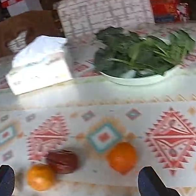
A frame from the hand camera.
The brown fruit seen at (63,161) measures 3 cm across.
The brown fruit seen at (63,161) has a depth from the camera of 22 cm.
The segment joining the brown fruit seen at (63,161) and the tissue box seen at (40,69) has a length of 24 cm.
Measured from the camera, the tissue box seen at (40,69) is 40 cm away.
